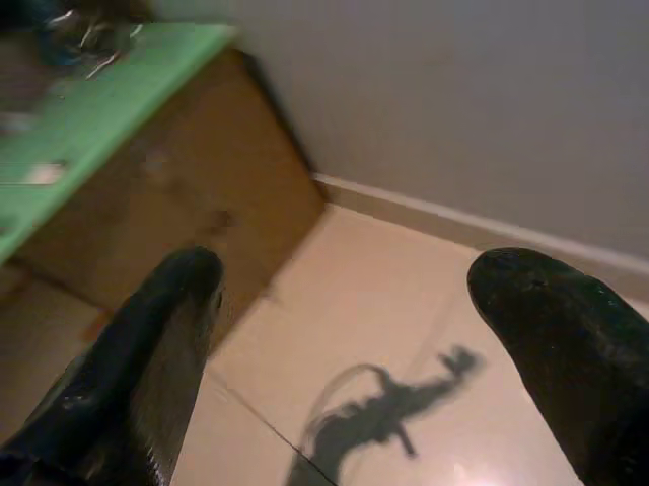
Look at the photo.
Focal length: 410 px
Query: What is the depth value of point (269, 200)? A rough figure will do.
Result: about 91 cm
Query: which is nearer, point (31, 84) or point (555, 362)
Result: point (555, 362)
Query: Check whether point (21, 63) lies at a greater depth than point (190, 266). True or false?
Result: true
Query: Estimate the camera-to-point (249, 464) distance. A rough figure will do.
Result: about 81 cm
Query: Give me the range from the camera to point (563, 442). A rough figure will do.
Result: about 8 cm
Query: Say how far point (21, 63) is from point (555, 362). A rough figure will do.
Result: about 112 cm
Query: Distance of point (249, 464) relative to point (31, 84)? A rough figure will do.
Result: about 93 cm
